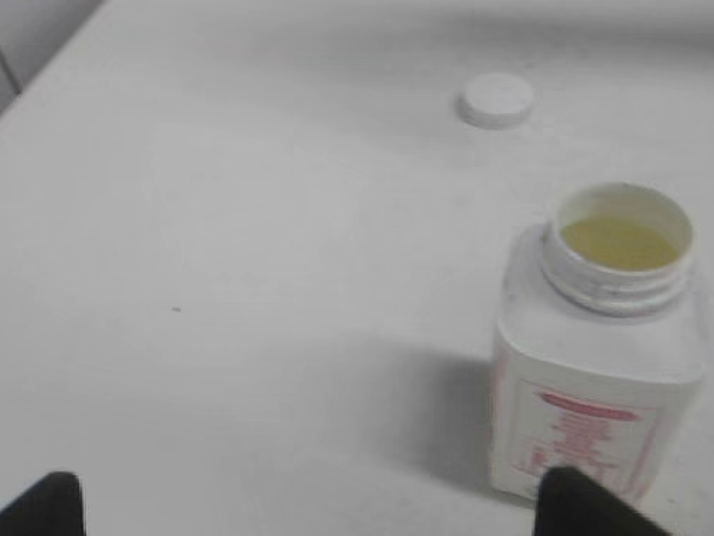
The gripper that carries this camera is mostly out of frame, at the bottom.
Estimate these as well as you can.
[request] How far do I shift left or right to line up with the bottle (centimetres)?
[reply] Right 8.2 cm.
[request] To point directly at the white cap at (496, 99), which way does the arm need to shift in the wrist camera view, upward or downward?
[reply] Up.
[request] Looking down the gripper's axis, how far ahead of the tips is the white cap at (496, 99) (centimetres)?
[reply] 33.9 cm.
[request] Would a 20 cm advance of the TCP along its approach vector fall short of the bottle?
[reply] Nope.
[request] what sideways move puts the gripper in line with the white cap at (496, 99) (centimetres)?
[reply] Right 11.6 cm.
